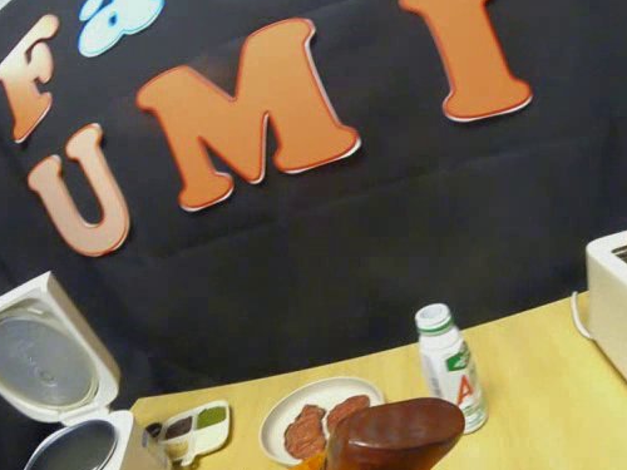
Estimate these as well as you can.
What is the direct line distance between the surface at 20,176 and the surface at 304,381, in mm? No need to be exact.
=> Around 879 millimeters.
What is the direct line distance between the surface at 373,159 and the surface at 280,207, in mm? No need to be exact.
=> Around 193 millimeters.
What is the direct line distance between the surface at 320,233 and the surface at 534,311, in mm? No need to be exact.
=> Around 423 millimeters.
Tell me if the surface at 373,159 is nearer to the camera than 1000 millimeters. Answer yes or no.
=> Yes.
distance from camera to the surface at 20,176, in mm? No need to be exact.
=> Around 806 millimeters.
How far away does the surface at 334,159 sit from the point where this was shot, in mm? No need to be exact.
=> Around 692 millimeters.
